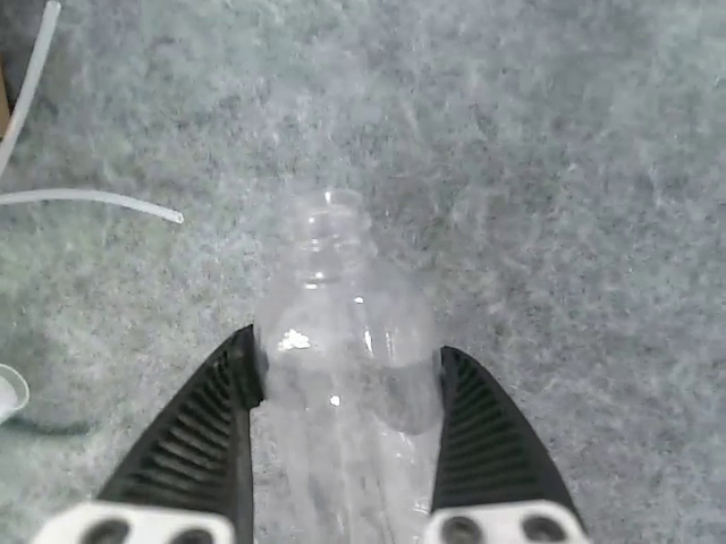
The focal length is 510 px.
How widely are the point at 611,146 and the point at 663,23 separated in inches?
1.67

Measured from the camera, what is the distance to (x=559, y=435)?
0.597 feet

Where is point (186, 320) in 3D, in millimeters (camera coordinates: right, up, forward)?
(-66, -17, 180)

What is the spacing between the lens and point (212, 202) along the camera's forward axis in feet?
0.573

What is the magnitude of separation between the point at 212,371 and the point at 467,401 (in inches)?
2.17

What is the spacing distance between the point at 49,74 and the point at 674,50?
0.675ft

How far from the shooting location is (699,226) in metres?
0.173

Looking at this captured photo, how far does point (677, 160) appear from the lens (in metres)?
0.171

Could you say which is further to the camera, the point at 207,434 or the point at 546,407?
the point at 546,407

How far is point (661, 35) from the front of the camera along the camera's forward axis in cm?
16.7

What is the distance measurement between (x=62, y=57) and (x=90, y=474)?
0.144m

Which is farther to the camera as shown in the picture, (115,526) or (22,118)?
(22,118)

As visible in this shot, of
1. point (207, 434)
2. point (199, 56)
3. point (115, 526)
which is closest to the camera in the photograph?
point (115, 526)

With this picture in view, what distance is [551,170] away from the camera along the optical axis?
0.564ft

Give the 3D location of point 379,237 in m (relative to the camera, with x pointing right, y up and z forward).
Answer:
(0.002, 0.012, 0.175)

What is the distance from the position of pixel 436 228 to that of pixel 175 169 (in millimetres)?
90

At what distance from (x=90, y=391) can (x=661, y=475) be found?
20.6cm

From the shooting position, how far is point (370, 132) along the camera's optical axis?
17.1cm

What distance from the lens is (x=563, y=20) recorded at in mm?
166

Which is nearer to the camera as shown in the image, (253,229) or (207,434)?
(207,434)

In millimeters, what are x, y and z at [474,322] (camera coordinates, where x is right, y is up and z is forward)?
(35, -17, 178)

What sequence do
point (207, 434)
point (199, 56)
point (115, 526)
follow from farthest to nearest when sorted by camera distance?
point (199, 56)
point (207, 434)
point (115, 526)

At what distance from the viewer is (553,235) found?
6.86 inches
